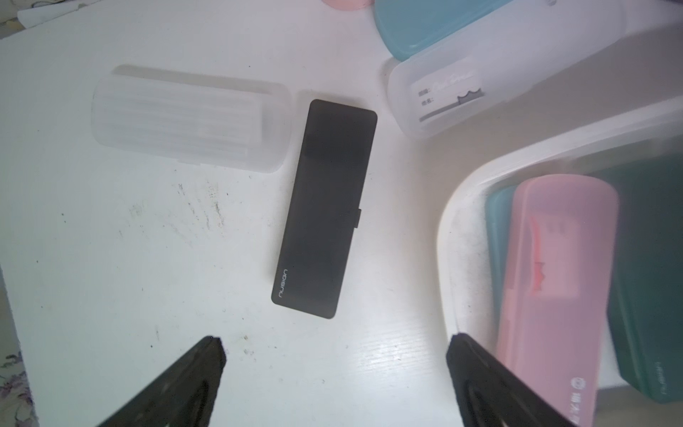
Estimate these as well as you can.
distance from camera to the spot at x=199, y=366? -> 0.080 m
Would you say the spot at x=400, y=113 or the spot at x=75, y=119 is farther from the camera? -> The spot at x=75, y=119
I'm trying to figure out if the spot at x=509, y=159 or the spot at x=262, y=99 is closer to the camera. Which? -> The spot at x=509, y=159
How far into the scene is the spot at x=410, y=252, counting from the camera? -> 0.248 m
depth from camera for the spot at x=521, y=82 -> 0.229 m
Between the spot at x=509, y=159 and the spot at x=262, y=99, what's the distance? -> 0.240 m
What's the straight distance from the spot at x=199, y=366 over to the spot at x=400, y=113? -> 0.242 m
